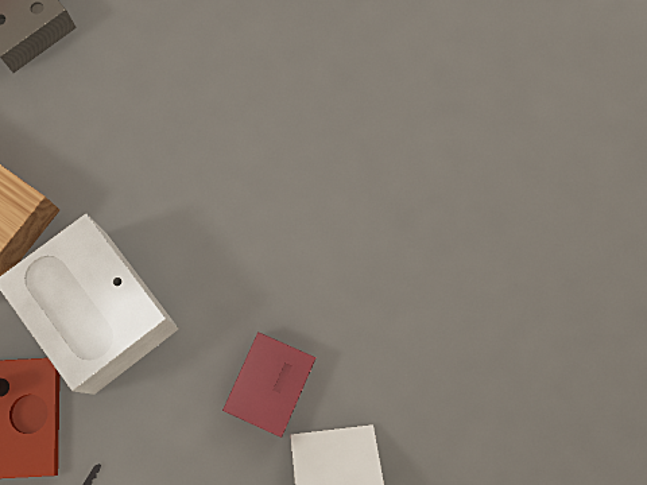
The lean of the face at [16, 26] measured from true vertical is 90 deg.
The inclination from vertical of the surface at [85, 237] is 90 deg.
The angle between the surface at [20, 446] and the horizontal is 0 deg.
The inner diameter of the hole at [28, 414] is 3 centimetres.
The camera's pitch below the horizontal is 77 deg.
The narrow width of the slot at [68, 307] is 3 centimetres.
